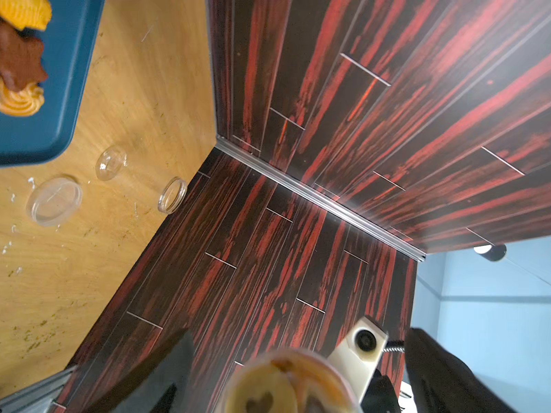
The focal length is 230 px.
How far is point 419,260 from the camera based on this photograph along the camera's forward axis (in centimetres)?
92.4

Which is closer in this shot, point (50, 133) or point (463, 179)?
point (50, 133)

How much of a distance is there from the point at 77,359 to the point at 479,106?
1048 mm

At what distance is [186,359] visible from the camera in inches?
3.67

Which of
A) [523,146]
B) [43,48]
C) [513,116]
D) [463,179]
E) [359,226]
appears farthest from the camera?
[359,226]

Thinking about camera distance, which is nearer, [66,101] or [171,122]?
[66,101]

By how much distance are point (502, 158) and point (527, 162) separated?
0.132ft

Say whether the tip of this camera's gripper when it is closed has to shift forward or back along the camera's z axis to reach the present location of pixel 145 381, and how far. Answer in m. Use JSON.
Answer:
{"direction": "back", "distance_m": 0.025}

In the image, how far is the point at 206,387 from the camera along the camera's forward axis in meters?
0.664

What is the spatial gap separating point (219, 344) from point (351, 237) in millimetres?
576

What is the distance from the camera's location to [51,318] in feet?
1.528

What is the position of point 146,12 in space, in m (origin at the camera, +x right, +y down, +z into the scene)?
(-0.178, -0.254, 0.343)

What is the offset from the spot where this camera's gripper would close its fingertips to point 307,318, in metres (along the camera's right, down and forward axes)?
(0.104, 0.302, 0.675)

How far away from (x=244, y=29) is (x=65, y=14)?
32.2 centimetres

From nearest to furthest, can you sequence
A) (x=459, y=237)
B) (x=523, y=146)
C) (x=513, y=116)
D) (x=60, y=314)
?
(x=513, y=116) → (x=523, y=146) → (x=60, y=314) → (x=459, y=237)

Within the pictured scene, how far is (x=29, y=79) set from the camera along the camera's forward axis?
0.238 metres

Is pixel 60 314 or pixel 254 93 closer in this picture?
pixel 60 314

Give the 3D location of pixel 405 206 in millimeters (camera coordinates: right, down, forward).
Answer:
(422, -1, 713)

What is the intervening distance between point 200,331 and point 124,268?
0.267 metres

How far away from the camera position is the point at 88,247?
1.537ft

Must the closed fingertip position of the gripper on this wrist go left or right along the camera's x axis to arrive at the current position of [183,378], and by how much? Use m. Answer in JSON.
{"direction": "left", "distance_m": 0.043}

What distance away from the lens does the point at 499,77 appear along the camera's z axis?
338mm

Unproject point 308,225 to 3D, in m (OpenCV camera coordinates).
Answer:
(0.129, 0.070, 0.874)

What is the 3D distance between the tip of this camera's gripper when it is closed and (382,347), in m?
0.172

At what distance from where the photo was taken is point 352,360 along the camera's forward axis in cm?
22.0

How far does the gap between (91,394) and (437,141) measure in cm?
100.9

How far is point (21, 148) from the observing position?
280 mm
